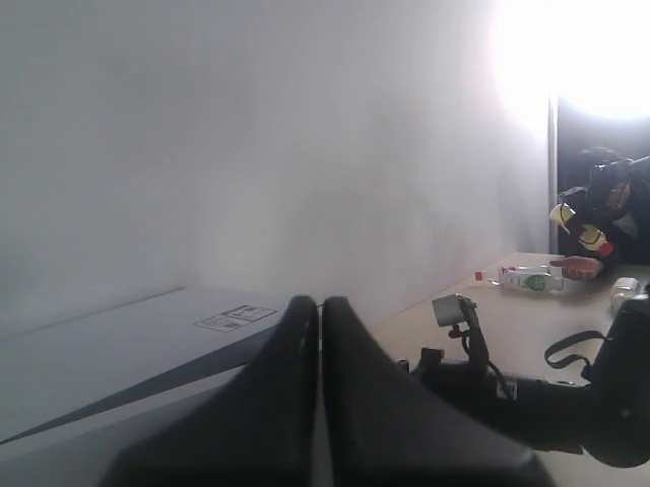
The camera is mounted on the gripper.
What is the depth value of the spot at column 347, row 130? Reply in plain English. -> Looks like 1.17 m.
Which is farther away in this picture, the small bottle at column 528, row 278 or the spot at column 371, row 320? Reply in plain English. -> The small bottle at column 528, row 278 is the farther one.
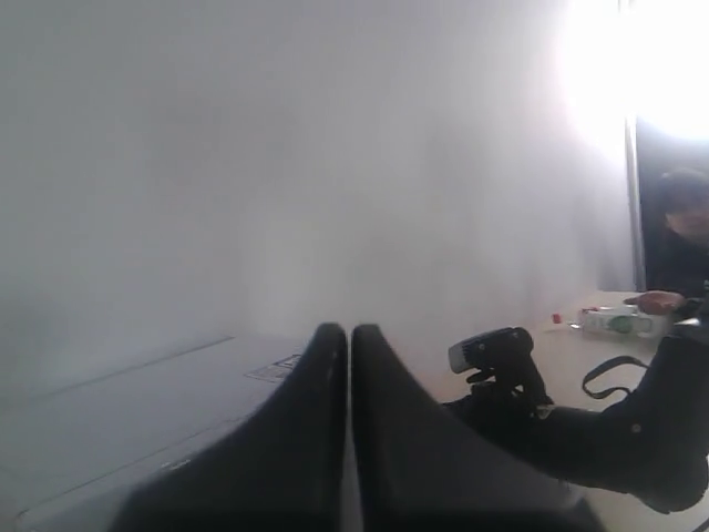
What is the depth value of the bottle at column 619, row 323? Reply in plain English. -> Looks like 1.56 m.
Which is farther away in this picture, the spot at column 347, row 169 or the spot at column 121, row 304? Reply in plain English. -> The spot at column 347, row 169 is the farther one.
